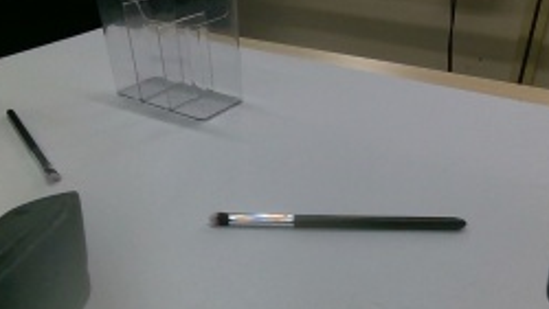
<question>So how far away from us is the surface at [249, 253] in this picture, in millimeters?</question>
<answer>Around 272 millimeters.</answer>
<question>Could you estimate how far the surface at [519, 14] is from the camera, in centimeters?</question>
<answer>Estimated at 139.3 centimeters.</answer>
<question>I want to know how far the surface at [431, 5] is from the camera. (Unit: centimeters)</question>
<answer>Roughly 150.2 centimeters from the viewpoint.</answer>
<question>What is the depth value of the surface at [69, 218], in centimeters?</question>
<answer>8.2 centimeters from the camera.</answer>
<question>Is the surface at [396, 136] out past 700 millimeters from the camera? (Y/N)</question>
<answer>N</answer>
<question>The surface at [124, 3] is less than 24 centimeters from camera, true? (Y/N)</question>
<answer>N</answer>
